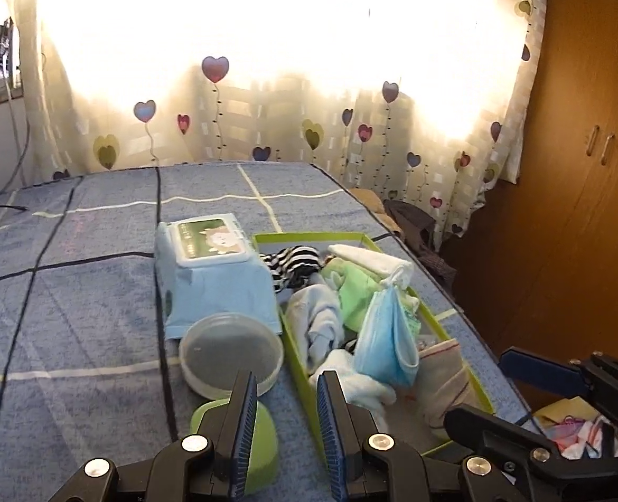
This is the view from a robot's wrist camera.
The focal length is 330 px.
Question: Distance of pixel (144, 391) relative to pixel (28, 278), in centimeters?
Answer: 23.1 centimeters

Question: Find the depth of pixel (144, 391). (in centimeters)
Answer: 21.5 centimeters

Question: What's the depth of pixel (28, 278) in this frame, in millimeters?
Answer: 280 millimeters

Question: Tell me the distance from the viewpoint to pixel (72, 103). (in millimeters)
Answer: 474 millimeters

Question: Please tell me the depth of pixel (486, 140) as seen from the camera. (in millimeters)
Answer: 837 millimeters

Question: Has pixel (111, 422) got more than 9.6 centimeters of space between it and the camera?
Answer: yes

